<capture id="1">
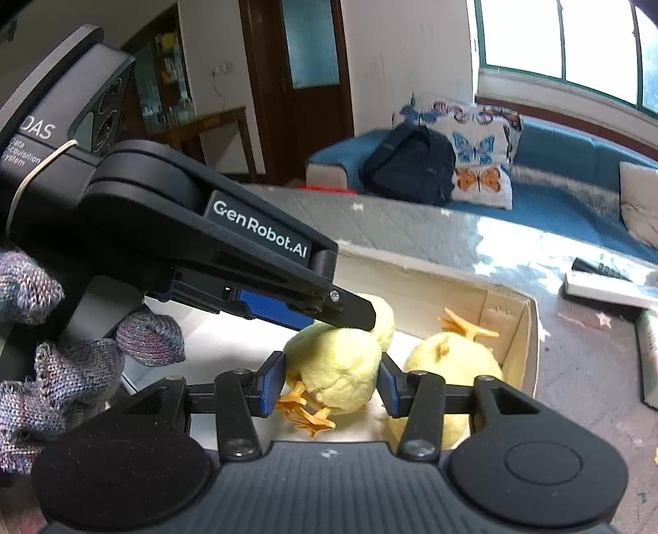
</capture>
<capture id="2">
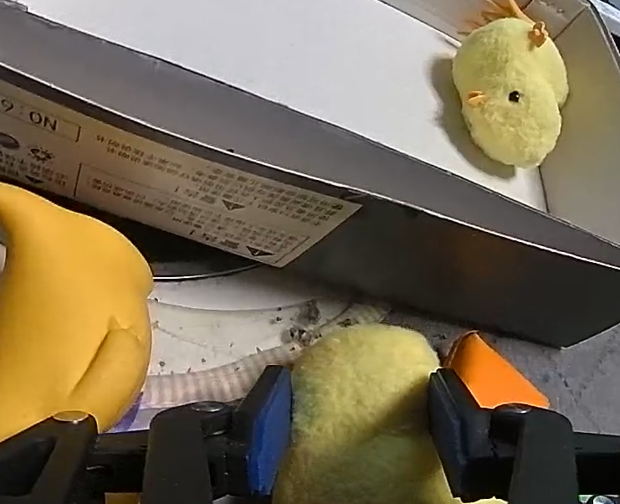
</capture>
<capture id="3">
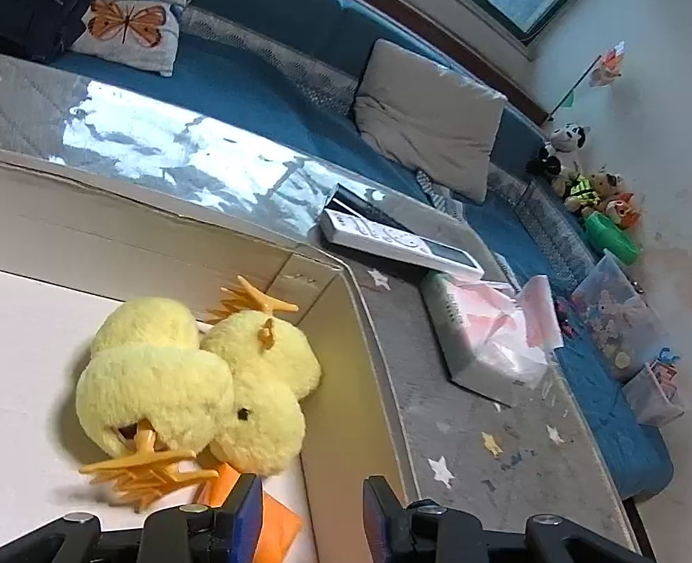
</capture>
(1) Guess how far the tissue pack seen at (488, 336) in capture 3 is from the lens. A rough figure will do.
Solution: approximately 40 cm
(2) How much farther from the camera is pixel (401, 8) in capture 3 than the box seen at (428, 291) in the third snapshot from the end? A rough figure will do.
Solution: 183 cm
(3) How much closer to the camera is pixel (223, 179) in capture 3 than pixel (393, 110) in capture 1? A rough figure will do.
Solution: 122 cm
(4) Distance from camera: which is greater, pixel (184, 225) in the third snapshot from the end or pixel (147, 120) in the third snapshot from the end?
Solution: pixel (147, 120) in the third snapshot from the end
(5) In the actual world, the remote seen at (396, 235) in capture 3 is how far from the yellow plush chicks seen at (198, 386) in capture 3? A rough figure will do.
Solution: approximately 31 cm
